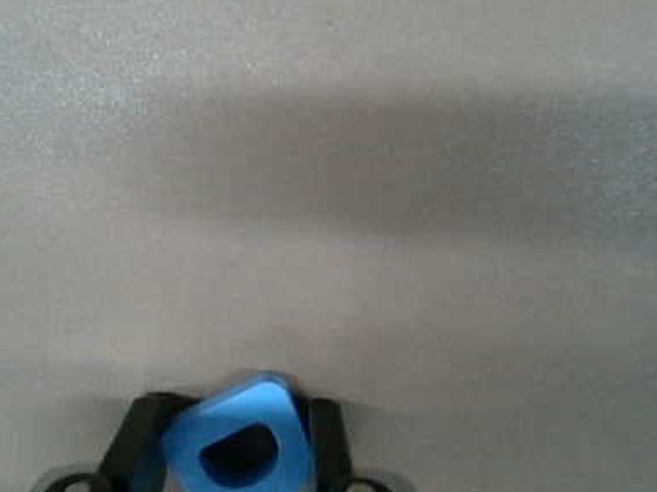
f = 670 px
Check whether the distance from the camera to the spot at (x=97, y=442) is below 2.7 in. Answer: No.
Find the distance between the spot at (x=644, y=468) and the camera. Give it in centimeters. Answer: Approximately 16.3 cm.
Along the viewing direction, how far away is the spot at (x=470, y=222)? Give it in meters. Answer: Approximately 0.151 m.
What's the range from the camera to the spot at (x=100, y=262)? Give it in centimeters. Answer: Approximately 15.1 cm.
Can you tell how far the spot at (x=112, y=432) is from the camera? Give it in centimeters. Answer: Approximately 15.9 cm.
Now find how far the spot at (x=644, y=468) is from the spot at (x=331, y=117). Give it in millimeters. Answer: Approximately 109 mm.
